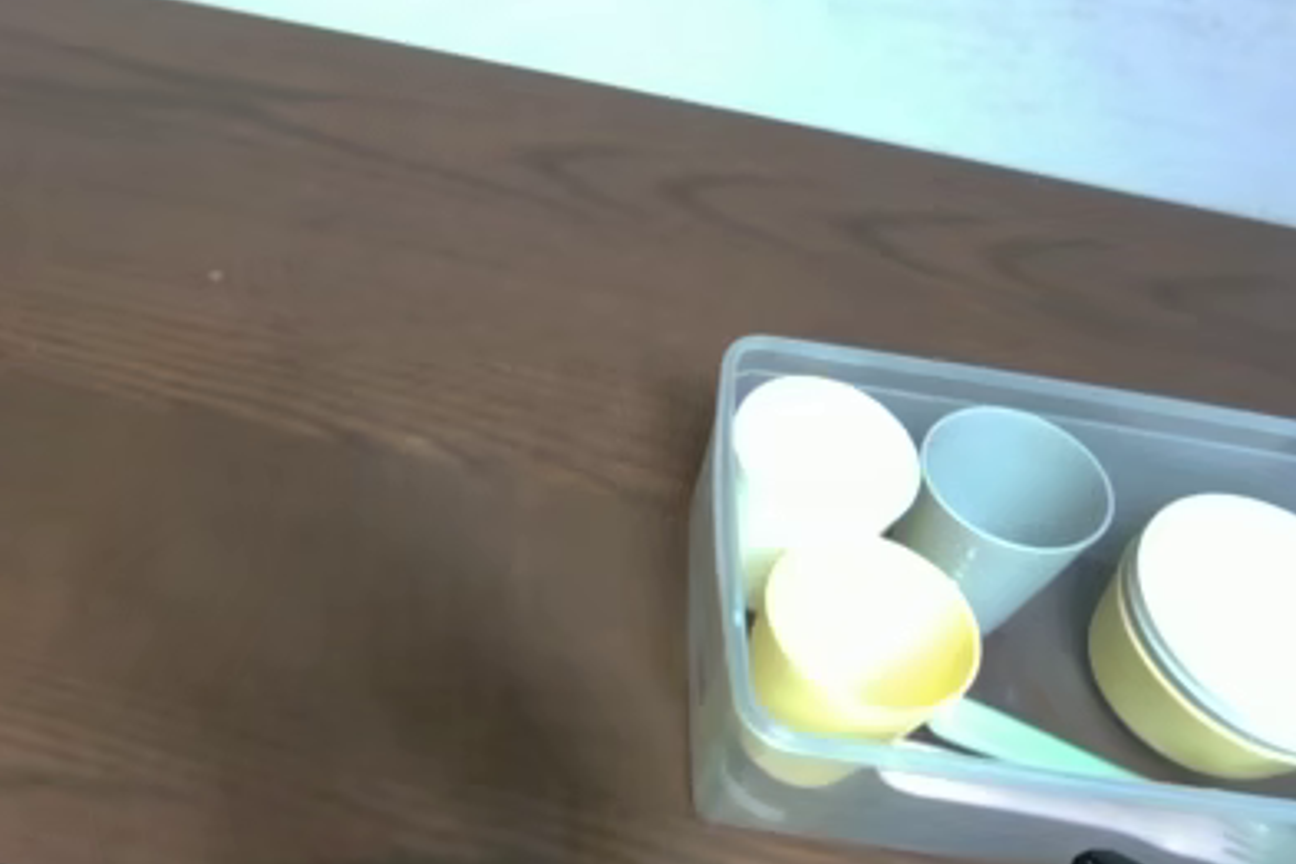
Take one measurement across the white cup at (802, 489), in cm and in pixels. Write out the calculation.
Real size ~ 7.3 cm
Endpoints: (736, 494), (917, 483)
Size in pixels = sqrt((917 - 736)**2 + (494 - 483)**2) = 181 px
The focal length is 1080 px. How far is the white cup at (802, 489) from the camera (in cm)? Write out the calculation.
Depth = focal length * real size / size in pixels = 1080 * 7.3 / 181 = 43.6 cm
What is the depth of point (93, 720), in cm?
41.1
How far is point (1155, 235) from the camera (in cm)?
69.3
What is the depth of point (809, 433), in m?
0.43
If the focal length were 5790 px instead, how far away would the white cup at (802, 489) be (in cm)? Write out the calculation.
Depth = focal length * real size / size in pixels = 5790 * 7.3 / 181 = 233.5 cm
